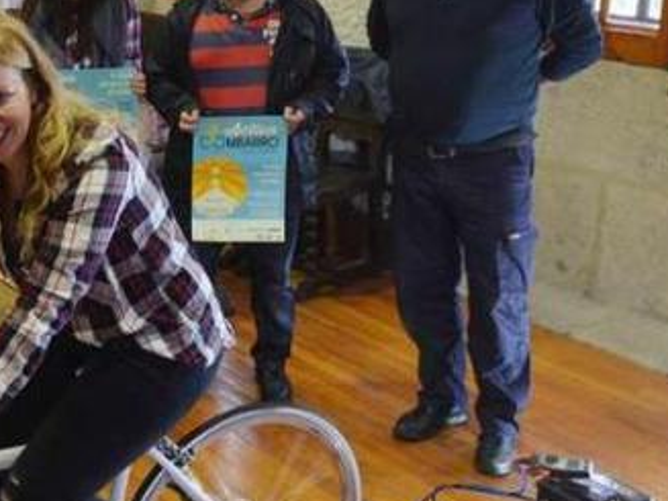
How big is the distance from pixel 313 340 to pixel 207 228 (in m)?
1.05

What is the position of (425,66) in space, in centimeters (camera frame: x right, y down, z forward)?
(22, -46, 319)

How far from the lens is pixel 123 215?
6.06 feet

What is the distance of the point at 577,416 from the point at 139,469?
4.32 feet

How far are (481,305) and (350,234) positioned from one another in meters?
1.73

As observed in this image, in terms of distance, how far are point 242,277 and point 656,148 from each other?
5.46 feet

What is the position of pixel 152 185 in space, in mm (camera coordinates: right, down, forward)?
(-289, -105, 1932)

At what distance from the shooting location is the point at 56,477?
187 centimetres

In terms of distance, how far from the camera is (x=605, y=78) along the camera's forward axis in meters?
4.18

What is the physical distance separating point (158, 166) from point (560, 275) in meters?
1.47

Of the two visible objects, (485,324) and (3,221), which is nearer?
(3,221)

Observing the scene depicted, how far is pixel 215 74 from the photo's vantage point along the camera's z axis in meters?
3.37

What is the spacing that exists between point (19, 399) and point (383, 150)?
2.92 meters

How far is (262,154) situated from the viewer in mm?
3272

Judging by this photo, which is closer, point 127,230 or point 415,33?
point 127,230

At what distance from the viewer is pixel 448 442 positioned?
352cm

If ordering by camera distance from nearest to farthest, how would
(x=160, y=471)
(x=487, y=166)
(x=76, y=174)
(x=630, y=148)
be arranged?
(x=76, y=174)
(x=160, y=471)
(x=487, y=166)
(x=630, y=148)

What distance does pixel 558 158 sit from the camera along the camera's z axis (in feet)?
14.4

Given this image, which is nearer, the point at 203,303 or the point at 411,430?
the point at 203,303

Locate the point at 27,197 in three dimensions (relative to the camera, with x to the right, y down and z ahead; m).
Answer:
(-0.46, -0.08, 1.80)

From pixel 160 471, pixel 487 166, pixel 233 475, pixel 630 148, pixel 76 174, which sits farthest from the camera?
pixel 630 148

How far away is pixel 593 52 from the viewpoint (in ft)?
10.7

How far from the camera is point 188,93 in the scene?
3.41 meters
